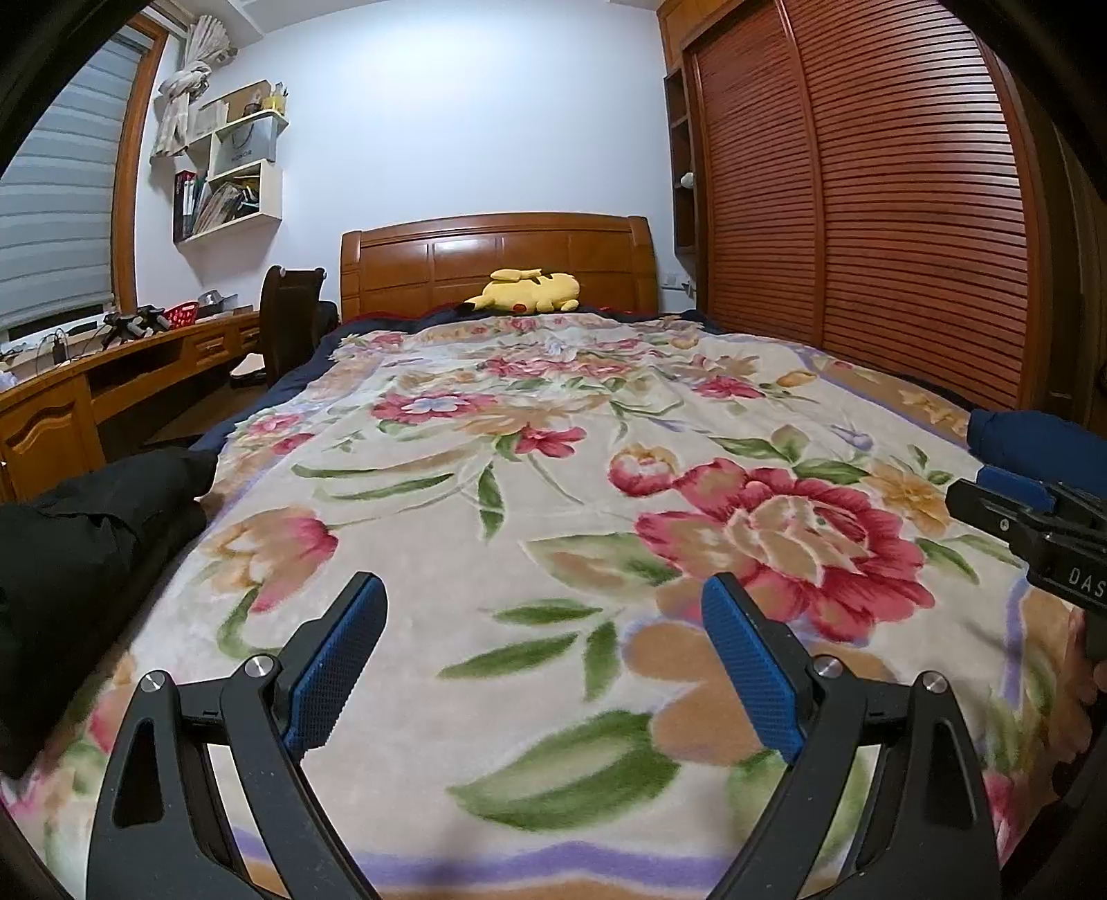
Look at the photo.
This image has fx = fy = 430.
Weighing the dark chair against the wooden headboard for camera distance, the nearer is the dark chair.
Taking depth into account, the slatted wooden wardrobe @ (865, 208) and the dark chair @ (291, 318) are one hundred sixty-six centimetres apart.
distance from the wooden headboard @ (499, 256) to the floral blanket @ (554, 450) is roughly one hundred forty-eight centimetres
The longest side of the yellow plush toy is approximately thirty-eight centimetres.
